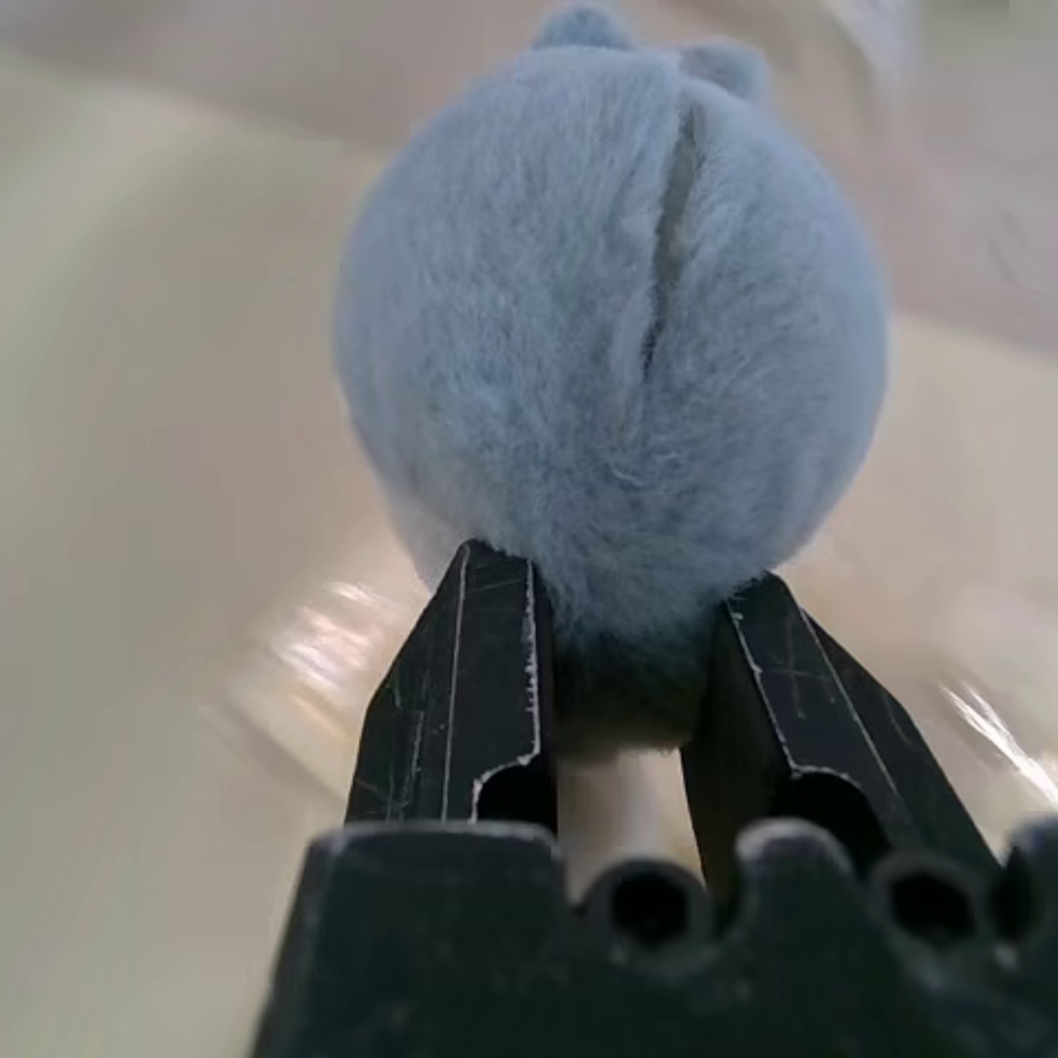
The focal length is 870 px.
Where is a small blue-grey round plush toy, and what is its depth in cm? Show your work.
Position in the image: (611, 298)
Edges: (433, 120), (786, 557)
Size in the image = √((786 - 433)² + (557 - 120)²) = 562 px
Real size ≈ 5.4 cm
Distance from the camera = focal length · real size / size in the image = 870 · 5.4 / 562 = 8.4 cm
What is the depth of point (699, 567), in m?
0.078
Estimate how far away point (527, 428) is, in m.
0.077
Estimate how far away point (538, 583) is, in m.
0.078
